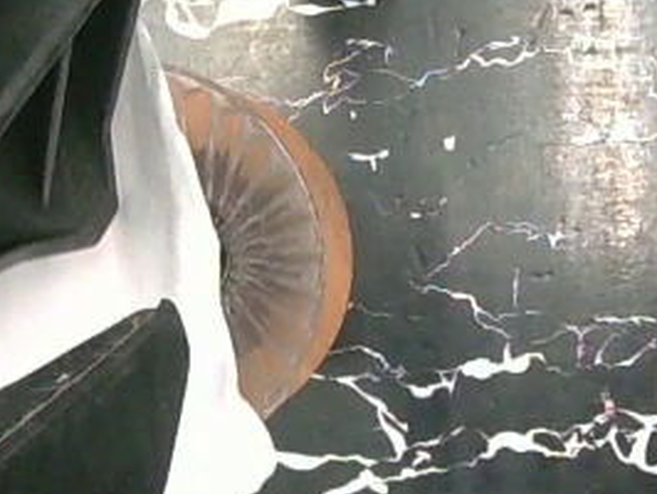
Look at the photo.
From where the camera is, is the spot at (146, 347) the more distant one compared to the spot at (517, 371)? Yes or no?
no
What distance is there between the spot at (386, 156) and the spot at (626, 267)? No need to be exact.
around 113 mm
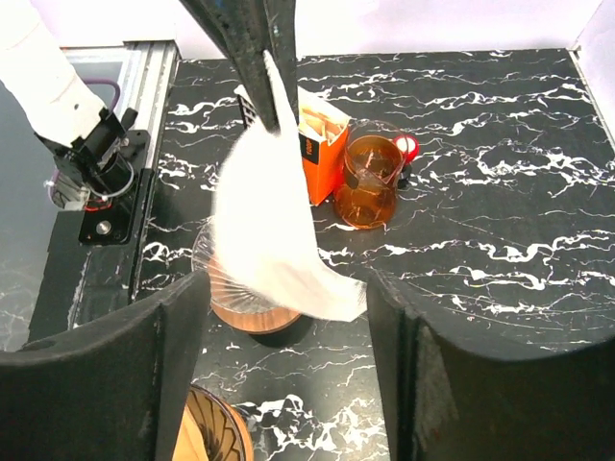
From where the camera is, is the spot at (455, 23) the more distant one compared to the spot at (86, 180)? Yes or no?
yes
What distance is there between the spot at (572, 402) and the spot at (86, 180)? No need to be exact.
around 557 mm
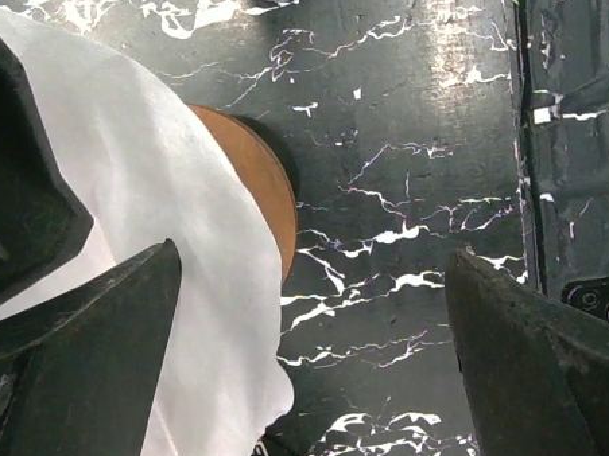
From where the camera is, is the spot at (251, 268) the more distant one compared to the spot at (518, 183)? Yes or no?
no
What distance is there between the spot at (423, 310) and the spot at (20, 193)? No need to be exact.
around 295 mm
